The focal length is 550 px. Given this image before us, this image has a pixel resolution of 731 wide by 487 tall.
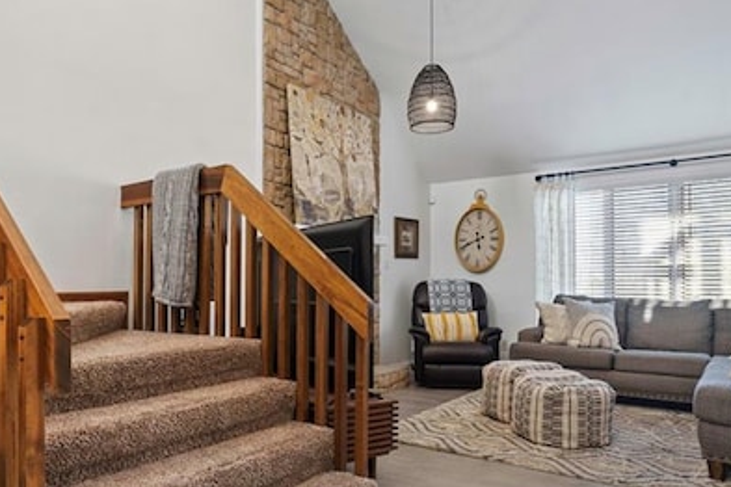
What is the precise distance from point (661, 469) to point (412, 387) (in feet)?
9.29

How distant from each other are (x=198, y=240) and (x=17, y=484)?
176cm

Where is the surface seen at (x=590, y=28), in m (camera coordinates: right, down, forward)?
(1.85, -1.77, 4.64)

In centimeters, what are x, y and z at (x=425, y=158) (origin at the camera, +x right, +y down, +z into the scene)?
(68, -97, 643)

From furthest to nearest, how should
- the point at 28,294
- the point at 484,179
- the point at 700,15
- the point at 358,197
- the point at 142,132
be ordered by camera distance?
the point at 484,179, the point at 358,197, the point at 700,15, the point at 142,132, the point at 28,294

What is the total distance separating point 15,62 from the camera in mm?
2787

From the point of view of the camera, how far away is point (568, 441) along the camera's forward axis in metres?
3.39

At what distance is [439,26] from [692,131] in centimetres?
249

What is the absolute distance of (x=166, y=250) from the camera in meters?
2.92

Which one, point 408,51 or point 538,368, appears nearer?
point 538,368

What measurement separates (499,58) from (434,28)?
657 millimetres

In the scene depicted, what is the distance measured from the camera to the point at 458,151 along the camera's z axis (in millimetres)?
6166

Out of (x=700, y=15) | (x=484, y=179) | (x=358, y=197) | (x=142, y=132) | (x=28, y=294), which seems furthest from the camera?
(x=484, y=179)

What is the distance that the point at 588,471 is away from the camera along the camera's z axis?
3.02m

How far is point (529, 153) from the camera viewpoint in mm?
5917

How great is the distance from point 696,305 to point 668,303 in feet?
0.73

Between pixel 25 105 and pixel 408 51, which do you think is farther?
pixel 408 51

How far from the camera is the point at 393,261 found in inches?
238

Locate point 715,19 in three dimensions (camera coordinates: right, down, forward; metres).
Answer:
(2.64, -1.69, 4.28)

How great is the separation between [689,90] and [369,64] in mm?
2890

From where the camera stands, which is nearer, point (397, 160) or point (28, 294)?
point (28, 294)

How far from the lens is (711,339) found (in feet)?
16.0

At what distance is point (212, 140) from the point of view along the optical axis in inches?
154
